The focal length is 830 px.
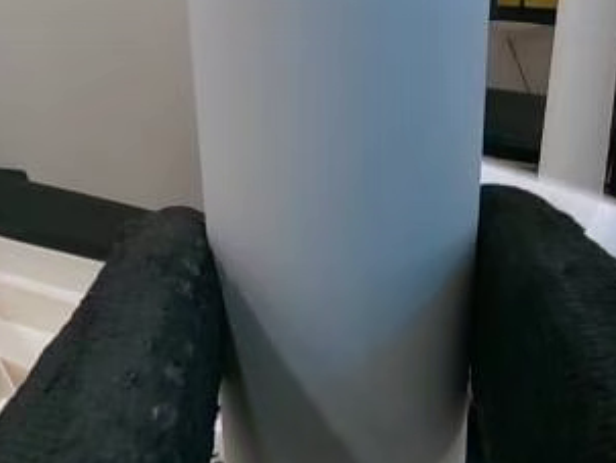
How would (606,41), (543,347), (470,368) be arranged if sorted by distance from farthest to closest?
(606,41) > (470,368) > (543,347)

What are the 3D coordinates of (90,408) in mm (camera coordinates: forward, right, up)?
(62, -16, -13)

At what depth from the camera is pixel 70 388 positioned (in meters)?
0.06

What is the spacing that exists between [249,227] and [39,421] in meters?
0.03

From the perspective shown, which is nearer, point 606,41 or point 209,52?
point 209,52

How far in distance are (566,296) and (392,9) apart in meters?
0.03

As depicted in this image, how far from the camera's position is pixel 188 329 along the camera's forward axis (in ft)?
0.25

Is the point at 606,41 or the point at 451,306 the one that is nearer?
the point at 451,306

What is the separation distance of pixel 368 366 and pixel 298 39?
34 millimetres

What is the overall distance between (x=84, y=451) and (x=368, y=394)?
35mm

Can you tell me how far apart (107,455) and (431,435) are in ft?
0.14

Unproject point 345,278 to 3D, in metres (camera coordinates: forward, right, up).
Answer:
(0.081, 0.004, -0.004)

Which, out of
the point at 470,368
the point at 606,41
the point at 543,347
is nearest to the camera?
the point at 543,347

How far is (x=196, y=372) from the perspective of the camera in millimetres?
73

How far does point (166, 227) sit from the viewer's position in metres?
0.09

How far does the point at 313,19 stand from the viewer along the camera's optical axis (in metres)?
0.07

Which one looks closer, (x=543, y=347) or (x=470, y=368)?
(x=543, y=347)

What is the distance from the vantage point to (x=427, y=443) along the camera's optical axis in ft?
0.30

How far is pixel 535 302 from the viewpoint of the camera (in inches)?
2.97

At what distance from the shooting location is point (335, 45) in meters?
0.07

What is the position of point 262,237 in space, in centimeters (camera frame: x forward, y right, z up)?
(8.1, -0.4, -0.1)

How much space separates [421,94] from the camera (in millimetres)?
75

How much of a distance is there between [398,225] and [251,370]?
0.02 m
